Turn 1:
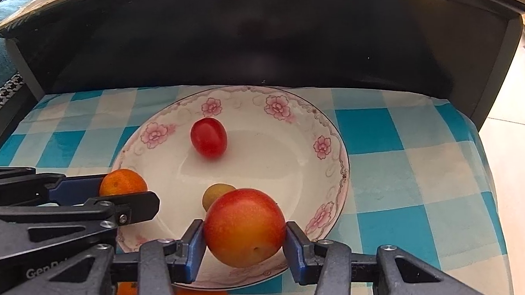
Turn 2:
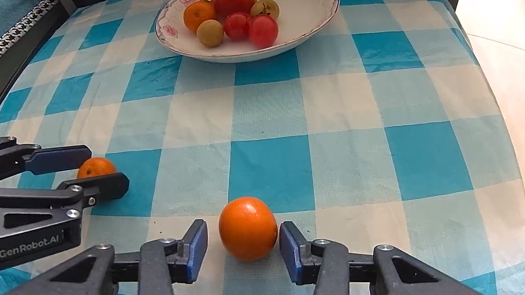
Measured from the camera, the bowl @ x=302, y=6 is 0.263 meters away.
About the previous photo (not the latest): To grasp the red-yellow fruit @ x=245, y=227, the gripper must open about 0.036 meters.
